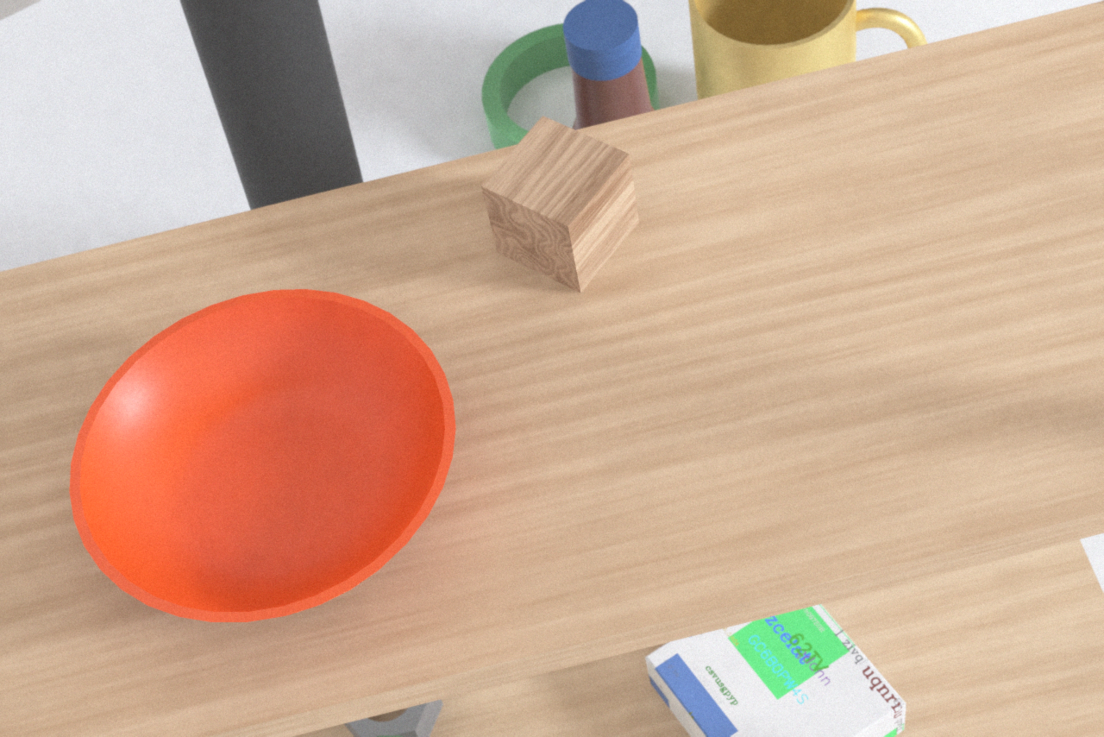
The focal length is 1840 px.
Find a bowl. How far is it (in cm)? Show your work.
Pixel: (262, 456)
Edge pixels: (73, 516), (451, 395)
Size in pixels = √((451 − 73)² + (516 − 395)²) = 397 px
Actual size ≈ 10.8 cm
Distance = focal length × actual size ÷ size in pixels = 1840 × 10.8 ÷ 397 = 50.1 cm
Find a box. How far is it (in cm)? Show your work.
Pixel: (775, 681)
Edge pixels: (648, 670), (876, 670)
Size in pixels = 876 − 648 = 228 px
Actual size ≈ 9.5 cm
Distance = focal length × actual size ÷ size in pixels = 1840 × 9.5 ÷ 228 = 76.7 cm
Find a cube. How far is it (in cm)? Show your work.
Pixel: (561, 203)
Edge pixels: (494, 170), (628, 234)
Size in pixels = √((628 − 494)² + (234 − 170)²) = 148 px
Actual size ≈ 4.7 cm
Distance = focal length × actual size ÷ size in pixels = 1840 × 4.7 ÷ 148 = 58.4 cm
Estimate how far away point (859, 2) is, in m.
1.040
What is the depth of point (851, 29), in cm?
89.5
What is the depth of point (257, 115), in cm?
67.3
